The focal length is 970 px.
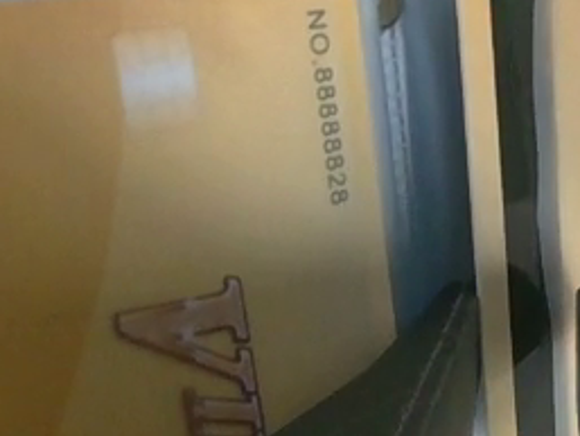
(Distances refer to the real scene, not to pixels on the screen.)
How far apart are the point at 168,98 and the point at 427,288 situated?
4.7 centimetres

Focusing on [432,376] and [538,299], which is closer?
[432,376]

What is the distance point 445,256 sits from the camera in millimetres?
139

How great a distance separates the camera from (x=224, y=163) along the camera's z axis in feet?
0.389

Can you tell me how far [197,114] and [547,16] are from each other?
2.17 inches

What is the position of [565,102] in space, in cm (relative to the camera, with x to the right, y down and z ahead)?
(4.1, -1.7, 14.2)

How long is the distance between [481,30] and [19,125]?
0.198 ft

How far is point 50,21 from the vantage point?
10.7 cm

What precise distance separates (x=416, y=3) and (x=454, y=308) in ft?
0.136

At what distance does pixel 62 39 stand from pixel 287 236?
35mm

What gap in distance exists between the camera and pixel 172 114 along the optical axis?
0.115 metres

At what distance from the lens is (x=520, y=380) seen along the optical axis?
0.146 metres

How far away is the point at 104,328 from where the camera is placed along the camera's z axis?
0.115m

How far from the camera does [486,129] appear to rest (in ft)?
0.443

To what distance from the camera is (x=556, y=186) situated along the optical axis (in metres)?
0.144

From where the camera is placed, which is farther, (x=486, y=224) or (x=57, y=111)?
(x=486, y=224)

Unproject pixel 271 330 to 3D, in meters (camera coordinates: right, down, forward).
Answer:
(-0.002, 0.014, 0.125)

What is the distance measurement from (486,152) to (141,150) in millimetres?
49

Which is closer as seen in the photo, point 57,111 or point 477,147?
point 57,111

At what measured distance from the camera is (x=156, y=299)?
0.117m

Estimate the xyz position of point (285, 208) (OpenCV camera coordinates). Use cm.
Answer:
(0.0, -0.1, 12.4)
